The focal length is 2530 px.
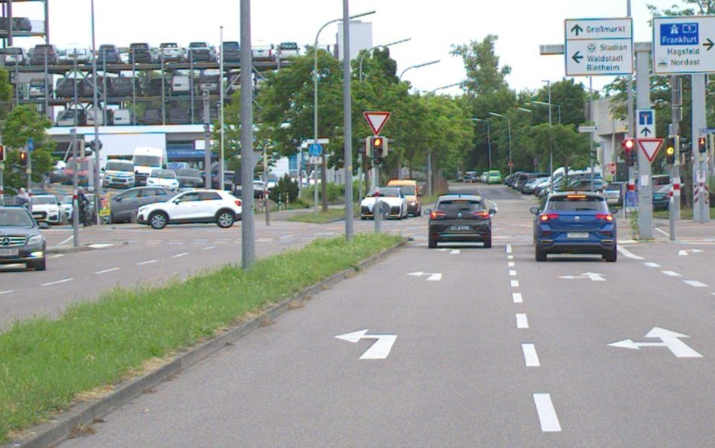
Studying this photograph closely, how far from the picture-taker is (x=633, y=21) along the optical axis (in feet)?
252

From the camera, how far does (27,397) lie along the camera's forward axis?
15873 millimetres

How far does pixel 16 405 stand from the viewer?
50.6 ft

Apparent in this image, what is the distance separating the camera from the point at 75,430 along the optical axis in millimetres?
15264

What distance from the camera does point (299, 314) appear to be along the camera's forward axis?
3043 centimetres

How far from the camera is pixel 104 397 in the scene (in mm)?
17111

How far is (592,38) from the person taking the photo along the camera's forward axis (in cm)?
7673

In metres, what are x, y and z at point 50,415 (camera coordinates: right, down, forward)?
(-1.86, 1.15, 15.46)

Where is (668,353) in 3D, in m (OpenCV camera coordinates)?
(2.95, 1.22, 23.98)

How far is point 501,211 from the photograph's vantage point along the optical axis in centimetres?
6802

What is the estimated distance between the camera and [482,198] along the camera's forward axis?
224 feet
